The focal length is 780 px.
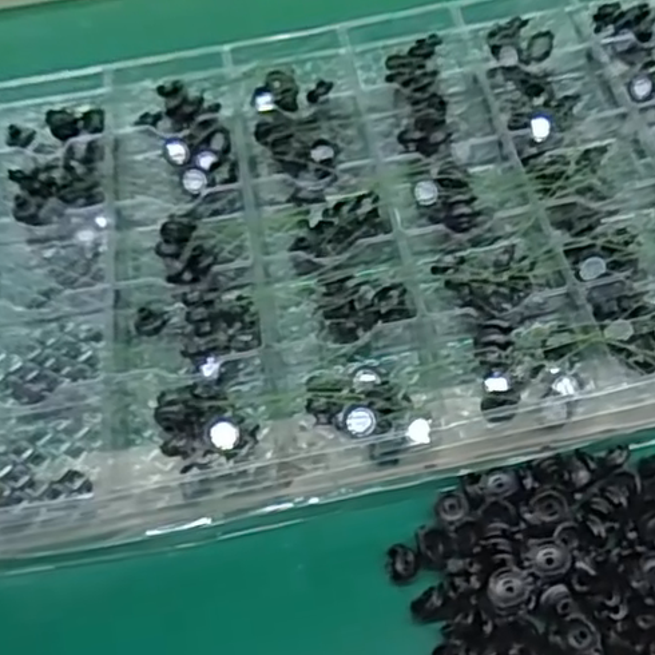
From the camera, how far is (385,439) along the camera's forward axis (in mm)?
331

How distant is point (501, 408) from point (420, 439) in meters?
0.038

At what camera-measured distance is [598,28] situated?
493mm

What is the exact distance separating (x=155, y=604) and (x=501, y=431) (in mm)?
166

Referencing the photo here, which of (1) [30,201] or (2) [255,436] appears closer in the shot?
(2) [255,436]

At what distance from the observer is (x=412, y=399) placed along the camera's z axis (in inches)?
13.61

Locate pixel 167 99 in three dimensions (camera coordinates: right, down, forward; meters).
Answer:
(-0.090, -0.130, 0.503)

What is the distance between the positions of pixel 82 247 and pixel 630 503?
314 mm

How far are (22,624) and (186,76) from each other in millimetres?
331

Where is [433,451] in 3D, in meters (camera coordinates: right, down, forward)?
(0.047, 0.055, 0.337)

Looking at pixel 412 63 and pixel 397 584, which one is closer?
pixel 397 584

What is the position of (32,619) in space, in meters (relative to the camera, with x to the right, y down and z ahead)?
(-0.122, 0.122, 0.328)

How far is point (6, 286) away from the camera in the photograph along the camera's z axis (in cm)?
43.5

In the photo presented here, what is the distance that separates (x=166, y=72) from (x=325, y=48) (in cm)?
9.7

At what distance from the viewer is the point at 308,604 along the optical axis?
31.1 cm

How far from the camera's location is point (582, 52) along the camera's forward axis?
48.0 centimetres

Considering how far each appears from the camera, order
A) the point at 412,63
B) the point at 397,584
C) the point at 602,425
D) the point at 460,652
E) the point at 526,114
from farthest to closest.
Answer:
1. the point at 412,63
2. the point at 526,114
3. the point at 602,425
4. the point at 397,584
5. the point at 460,652

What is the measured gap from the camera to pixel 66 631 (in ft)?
1.053

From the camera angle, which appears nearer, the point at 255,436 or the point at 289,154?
the point at 255,436

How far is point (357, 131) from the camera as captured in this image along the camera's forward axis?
0.478 meters

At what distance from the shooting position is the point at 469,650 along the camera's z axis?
275 mm

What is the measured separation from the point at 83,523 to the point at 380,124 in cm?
28.2

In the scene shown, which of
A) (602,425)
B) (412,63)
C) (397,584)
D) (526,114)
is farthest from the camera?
(412,63)
